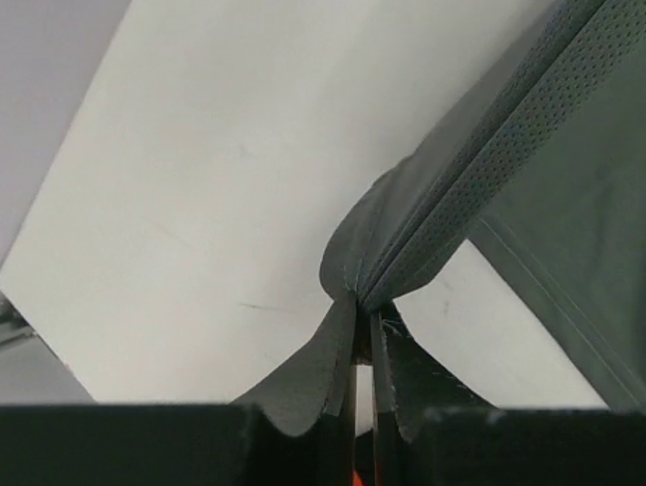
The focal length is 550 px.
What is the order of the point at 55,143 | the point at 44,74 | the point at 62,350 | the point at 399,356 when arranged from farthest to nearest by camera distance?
the point at 62,350 → the point at 55,143 → the point at 44,74 → the point at 399,356

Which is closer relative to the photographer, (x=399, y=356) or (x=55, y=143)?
(x=399, y=356)

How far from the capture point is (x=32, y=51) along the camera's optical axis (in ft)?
1.04

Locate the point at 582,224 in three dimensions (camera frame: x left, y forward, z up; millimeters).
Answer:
(-120, 243, 8)

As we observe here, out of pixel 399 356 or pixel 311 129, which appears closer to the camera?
pixel 399 356

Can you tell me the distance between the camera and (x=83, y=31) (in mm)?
332

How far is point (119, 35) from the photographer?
347mm

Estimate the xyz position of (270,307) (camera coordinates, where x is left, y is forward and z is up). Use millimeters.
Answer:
(31, 336, -39)

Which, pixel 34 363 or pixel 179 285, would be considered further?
pixel 34 363

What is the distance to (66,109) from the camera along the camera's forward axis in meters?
0.37

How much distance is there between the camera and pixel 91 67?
14.05 inches

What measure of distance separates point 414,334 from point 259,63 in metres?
0.17

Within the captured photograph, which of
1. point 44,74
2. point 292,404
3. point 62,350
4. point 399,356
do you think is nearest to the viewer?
point 292,404

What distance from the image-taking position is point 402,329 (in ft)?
0.38

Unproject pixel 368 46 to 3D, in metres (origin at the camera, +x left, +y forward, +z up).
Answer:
(-0.023, 0.274, 0.098)

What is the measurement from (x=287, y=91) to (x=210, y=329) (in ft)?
0.53

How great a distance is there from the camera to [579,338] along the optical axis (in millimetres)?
254

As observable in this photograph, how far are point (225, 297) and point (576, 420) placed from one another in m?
0.33

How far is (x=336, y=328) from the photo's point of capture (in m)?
0.12

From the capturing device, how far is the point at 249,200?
0.33 meters

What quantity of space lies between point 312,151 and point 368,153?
0.109ft

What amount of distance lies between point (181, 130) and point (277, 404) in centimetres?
28.8

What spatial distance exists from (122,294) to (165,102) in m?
0.14
